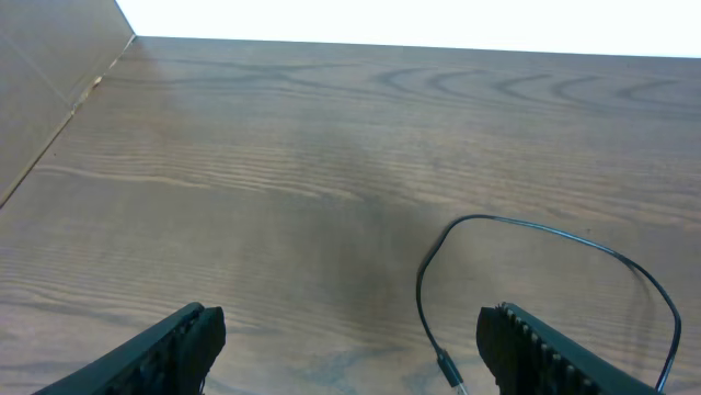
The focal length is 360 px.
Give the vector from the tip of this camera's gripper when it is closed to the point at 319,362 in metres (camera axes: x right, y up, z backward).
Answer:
(-0.035, -0.143, -0.285)

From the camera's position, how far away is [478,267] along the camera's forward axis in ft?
1.412

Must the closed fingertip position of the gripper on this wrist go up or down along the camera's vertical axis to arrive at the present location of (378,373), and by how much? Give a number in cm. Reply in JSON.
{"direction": "down", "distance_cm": 15.1}

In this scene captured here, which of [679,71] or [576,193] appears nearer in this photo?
[576,193]

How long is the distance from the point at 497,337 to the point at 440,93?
0.555m

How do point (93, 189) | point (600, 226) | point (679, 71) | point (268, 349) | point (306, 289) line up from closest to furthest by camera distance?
point (268, 349) → point (306, 289) → point (600, 226) → point (93, 189) → point (679, 71)

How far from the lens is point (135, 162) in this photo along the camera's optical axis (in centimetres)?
54.3

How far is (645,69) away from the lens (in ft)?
1.983

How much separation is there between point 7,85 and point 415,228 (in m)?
0.615

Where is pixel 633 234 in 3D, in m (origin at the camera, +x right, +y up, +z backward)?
(0.353, -0.046, -0.444)

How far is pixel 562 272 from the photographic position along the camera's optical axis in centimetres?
42.2

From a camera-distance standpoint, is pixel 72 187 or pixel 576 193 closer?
pixel 576 193

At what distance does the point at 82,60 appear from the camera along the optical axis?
2.033 ft

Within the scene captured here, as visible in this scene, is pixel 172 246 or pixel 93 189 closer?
pixel 172 246

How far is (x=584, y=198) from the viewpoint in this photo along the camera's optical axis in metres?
0.475

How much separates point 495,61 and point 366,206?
0.379 metres

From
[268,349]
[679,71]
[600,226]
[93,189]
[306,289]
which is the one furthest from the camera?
[679,71]

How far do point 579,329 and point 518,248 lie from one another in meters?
0.107

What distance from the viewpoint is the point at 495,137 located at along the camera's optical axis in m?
0.539

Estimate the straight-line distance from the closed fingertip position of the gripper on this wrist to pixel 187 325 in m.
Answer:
0.040

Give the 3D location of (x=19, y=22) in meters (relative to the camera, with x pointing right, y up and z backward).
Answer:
(-0.489, 0.256, -0.517)

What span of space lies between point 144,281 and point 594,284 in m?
0.541

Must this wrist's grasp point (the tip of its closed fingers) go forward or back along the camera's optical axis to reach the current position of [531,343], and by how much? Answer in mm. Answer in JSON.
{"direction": "back", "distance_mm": 19}

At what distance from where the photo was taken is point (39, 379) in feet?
1.255

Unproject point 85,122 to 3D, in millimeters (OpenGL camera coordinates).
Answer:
(-452, 127, -596)

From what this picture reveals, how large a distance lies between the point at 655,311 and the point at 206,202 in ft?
1.857

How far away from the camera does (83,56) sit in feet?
2.038
